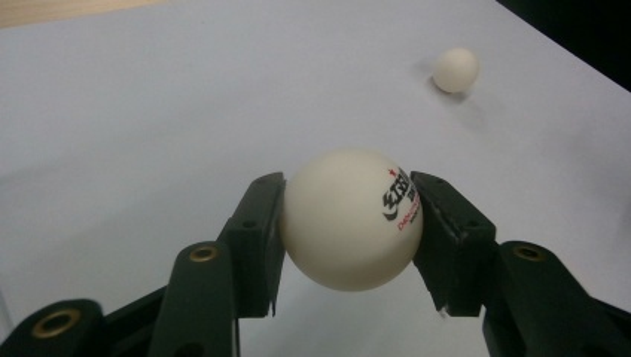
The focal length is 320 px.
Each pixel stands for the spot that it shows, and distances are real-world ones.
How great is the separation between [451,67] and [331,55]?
0.107 m

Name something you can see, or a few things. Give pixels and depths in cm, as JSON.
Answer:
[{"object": "held ball", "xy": [350, 219], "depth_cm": 6.2}]

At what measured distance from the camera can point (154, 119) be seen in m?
0.213

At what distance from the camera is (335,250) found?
0.064m

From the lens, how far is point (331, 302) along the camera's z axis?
6.96 inches

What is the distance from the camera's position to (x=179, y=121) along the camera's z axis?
0.714 ft

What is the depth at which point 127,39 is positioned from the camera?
0.809 feet

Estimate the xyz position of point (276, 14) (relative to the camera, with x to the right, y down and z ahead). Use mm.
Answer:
(-37, -159, 311)

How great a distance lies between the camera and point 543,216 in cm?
25.1

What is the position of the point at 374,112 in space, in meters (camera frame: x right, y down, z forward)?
(0.050, -0.055, 0.269)

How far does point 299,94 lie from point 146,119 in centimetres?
11.4

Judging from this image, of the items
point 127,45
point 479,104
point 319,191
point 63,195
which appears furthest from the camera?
point 479,104

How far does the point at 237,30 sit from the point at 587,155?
35.0 centimetres

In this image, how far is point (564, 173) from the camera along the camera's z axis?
28.7 centimetres

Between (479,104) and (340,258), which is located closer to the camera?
(340,258)

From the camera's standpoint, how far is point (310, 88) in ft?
0.872

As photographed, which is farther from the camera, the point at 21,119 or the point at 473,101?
the point at 473,101

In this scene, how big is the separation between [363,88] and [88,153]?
0.210m
